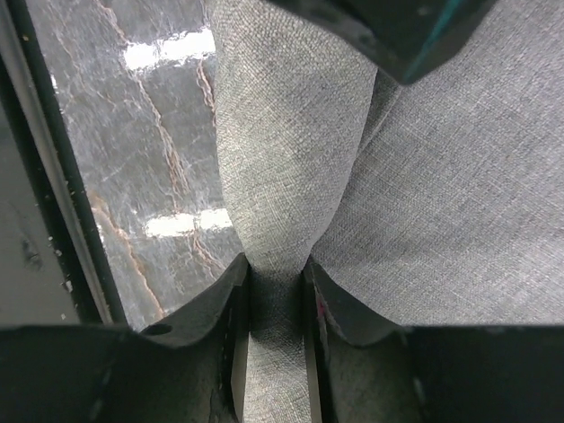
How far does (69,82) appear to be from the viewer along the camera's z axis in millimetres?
143

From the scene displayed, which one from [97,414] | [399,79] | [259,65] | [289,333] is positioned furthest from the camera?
[289,333]

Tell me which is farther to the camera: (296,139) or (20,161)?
(20,161)

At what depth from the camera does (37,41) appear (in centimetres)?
14.1

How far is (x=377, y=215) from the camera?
0.15 metres

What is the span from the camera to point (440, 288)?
0.499 feet

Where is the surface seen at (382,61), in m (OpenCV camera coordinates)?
(0.018, -0.026, 0.061)

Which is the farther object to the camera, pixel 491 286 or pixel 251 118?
pixel 491 286

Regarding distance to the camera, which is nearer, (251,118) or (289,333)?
(251,118)

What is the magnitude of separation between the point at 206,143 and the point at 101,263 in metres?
0.08

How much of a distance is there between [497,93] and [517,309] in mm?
93

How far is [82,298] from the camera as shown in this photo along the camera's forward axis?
0.17 metres

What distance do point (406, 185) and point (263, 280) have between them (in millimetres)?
68

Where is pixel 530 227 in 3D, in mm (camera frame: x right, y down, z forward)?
(101, 7, 142)

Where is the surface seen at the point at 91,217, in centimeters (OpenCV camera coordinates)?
(-8.8, 0.3, 16.1)

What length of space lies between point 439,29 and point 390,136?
81 millimetres

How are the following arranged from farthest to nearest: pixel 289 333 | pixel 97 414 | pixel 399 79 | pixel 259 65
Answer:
pixel 289 333, pixel 259 65, pixel 399 79, pixel 97 414

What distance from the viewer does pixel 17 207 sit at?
0.527 feet

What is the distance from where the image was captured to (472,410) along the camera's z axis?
0.097ft

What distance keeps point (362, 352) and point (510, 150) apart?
126 mm

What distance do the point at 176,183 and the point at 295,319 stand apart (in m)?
0.07

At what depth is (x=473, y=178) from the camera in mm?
139

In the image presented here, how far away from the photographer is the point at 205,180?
0.15 meters
